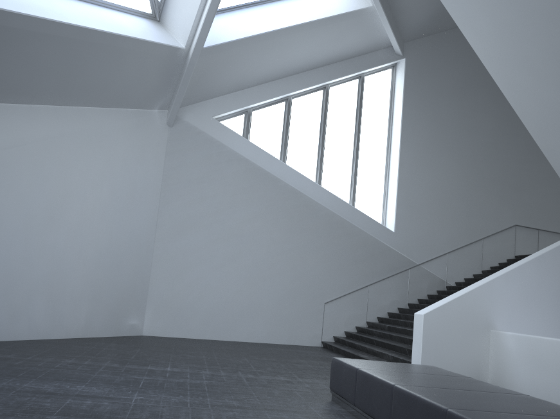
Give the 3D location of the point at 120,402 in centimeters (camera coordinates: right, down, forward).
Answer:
(-175, 212, 619)

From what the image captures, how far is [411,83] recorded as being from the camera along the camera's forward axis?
19.1 metres

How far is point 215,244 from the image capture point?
1560cm

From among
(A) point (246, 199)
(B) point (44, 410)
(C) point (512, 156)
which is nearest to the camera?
(B) point (44, 410)

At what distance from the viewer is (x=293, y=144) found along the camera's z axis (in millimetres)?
17660

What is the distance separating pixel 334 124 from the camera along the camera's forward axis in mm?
18372

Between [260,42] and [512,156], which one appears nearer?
[260,42]

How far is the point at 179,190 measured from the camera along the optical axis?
15298mm

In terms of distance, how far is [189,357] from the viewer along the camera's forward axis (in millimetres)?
10952

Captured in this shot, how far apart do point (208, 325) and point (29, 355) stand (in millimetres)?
6649

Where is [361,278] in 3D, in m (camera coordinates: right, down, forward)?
(2.47, 2.13, 17.51)

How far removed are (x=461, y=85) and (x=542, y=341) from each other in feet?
41.3

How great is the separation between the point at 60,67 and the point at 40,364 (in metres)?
5.81

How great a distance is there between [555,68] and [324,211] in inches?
325

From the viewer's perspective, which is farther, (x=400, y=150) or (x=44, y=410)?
(x=400, y=150)

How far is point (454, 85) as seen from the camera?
19.9 meters

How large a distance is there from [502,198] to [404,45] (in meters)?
6.43

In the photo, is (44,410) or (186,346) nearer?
(44,410)

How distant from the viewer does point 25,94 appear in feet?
35.5

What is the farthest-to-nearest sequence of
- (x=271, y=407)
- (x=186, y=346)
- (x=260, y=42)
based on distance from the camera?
(x=260, y=42)
(x=186, y=346)
(x=271, y=407)

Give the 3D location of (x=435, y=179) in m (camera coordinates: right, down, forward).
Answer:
(5.18, -0.98, 19.15)

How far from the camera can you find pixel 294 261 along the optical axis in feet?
54.5

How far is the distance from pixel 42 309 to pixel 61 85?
4544 millimetres
